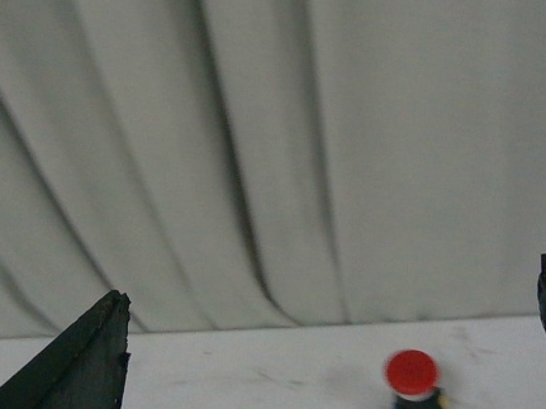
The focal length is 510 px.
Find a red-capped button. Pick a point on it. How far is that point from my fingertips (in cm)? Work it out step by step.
Where the fingertips would meet: pixel (311, 293), depth ≈ 10.0 cm
Red-capped button: pixel (413, 375), depth ≈ 35.3 cm
Forward = object depth - fingertip depth = 35.3 - 10.0 = 25.3 cm
Right of the fingertips ≈ 9.2 cm
Down from the fingertips ≈ 11.5 cm
Straight-line distance = √(forward² + right² + down²) = √(25.3² + 9.2² + 11.5²) = 29.3 cm
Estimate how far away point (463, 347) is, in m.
0.450
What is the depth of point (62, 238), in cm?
47.0
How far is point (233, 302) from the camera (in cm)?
49.2
